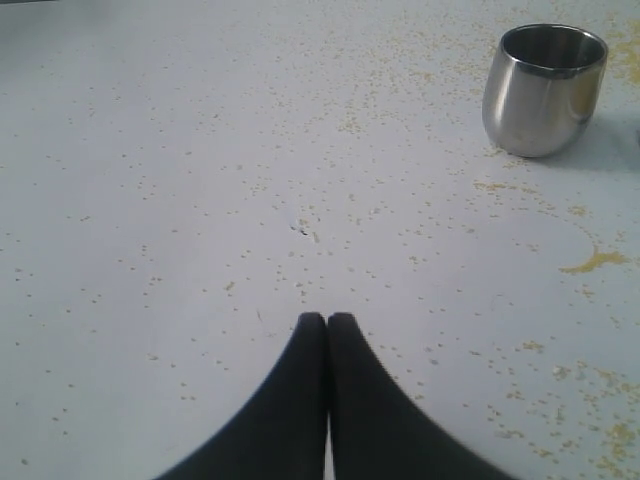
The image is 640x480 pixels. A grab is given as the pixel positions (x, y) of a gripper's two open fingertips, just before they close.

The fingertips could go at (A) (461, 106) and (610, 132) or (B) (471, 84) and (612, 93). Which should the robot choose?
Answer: B

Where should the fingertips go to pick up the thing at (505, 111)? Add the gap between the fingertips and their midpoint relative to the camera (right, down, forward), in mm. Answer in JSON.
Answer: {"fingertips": [[474, 77], [614, 97]], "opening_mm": 90, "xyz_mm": [153, -91, 342]}

